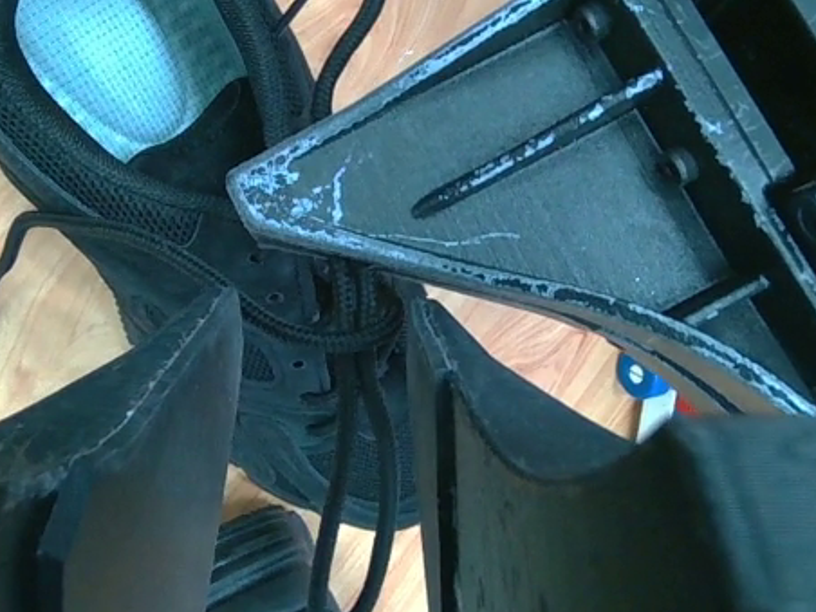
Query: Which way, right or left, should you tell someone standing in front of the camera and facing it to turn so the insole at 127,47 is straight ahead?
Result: right
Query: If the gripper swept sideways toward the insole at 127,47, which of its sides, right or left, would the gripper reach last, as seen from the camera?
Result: left
